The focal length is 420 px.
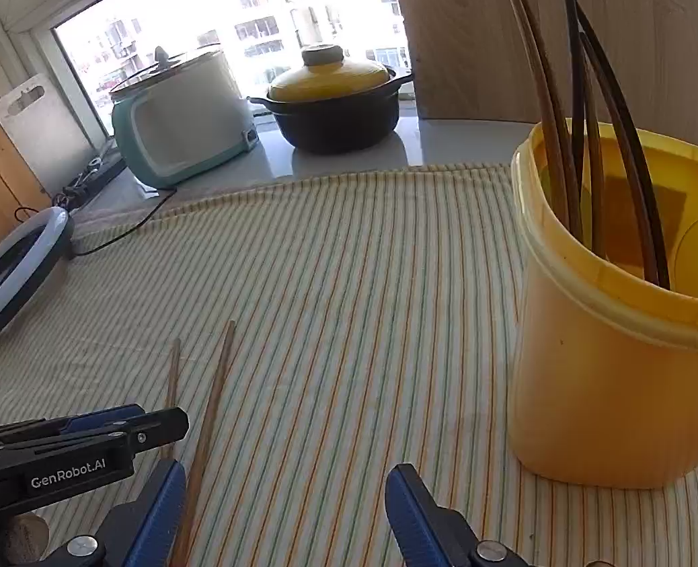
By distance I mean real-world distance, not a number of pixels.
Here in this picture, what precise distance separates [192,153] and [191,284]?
0.23 meters

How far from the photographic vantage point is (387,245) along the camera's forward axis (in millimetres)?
329

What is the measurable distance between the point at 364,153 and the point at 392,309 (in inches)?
10.05

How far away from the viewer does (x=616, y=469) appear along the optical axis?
0.489 ft

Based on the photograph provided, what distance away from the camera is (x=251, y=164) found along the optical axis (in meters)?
0.50

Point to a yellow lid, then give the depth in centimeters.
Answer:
(329, 81), 42.6 centimeters

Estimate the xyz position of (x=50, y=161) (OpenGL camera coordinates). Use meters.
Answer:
(-0.520, 0.252, -0.587)

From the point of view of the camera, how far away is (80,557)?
5.0 cm

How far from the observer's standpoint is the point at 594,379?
0.11m

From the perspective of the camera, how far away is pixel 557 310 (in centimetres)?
11.5

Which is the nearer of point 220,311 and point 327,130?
point 220,311

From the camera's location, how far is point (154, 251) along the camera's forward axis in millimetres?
386

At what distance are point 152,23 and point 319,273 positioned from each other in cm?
58.5

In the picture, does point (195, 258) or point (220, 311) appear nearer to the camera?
point (220, 311)

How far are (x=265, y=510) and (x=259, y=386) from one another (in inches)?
3.21

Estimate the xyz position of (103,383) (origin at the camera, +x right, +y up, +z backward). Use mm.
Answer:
(-187, -72, -269)

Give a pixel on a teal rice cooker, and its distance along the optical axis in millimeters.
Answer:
[183,120], 451 millimeters

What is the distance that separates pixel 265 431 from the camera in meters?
0.23

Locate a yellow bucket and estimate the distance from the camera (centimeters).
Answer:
(633, 362), 9.8 centimeters

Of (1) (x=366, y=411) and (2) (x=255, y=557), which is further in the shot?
(1) (x=366, y=411)
